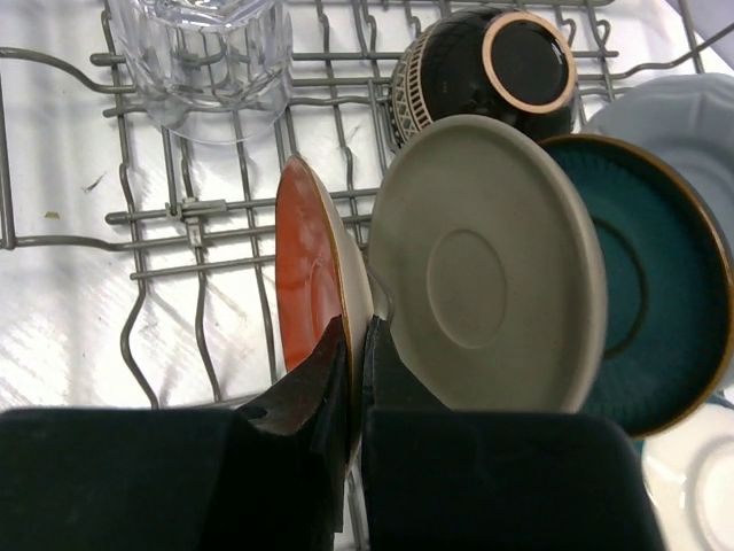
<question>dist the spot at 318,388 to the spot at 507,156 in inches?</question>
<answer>4.5 inches or so.</answer>
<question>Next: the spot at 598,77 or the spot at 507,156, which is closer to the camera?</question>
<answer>Going with the spot at 507,156.</answer>
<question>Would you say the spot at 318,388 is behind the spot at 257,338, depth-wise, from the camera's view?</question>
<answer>No.</answer>
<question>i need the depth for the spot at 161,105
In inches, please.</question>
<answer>Close to 9.4 inches.</answer>
